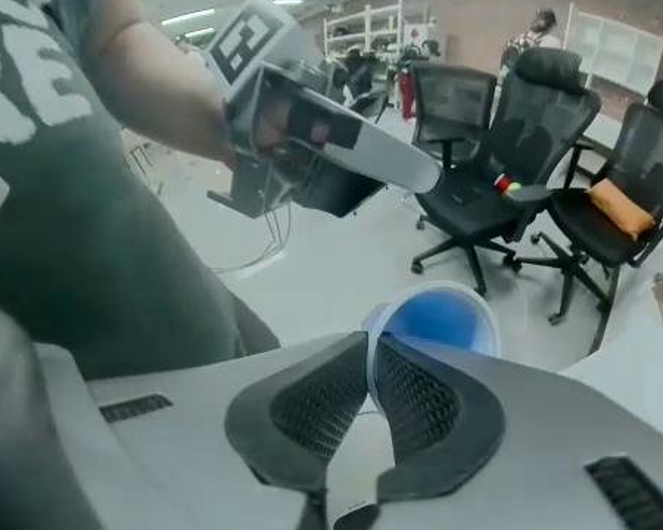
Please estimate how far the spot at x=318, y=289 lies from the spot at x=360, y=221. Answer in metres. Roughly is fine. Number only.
0.55
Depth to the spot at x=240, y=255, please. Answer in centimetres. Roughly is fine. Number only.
142
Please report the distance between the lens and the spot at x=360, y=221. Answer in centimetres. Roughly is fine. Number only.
145
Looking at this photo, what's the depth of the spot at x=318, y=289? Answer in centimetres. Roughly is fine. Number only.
118
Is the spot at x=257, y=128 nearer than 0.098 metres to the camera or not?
no
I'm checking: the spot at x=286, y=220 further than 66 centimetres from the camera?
yes
